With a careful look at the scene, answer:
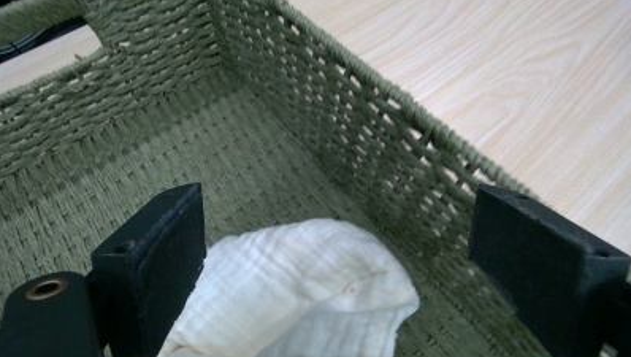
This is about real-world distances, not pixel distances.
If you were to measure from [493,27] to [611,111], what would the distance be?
0.134 metres

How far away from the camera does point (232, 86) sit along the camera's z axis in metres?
0.314

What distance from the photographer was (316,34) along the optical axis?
17.8 cm

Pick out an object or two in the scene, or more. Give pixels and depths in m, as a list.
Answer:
- cloth (289,307): 0.193 m
- basket wall (384,140): 0.180 m

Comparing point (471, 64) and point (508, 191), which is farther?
point (471, 64)

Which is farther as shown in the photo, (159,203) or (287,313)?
(287,313)

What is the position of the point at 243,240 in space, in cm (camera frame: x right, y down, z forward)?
(-4.5, 3.9, 21.3)

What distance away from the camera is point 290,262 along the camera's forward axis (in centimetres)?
20.2

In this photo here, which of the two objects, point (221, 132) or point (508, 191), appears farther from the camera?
point (221, 132)

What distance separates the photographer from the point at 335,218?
0.252m

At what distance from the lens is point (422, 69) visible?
33.0 cm

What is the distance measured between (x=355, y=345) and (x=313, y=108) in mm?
143

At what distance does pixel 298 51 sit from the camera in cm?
20.1

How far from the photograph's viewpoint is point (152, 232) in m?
0.071

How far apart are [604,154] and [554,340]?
28.4 centimetres

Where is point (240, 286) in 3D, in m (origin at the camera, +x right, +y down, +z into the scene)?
(-0.044, 0.063, 0.200)

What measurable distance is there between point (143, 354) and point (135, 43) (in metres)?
0.258

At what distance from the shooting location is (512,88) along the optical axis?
317 millimetres
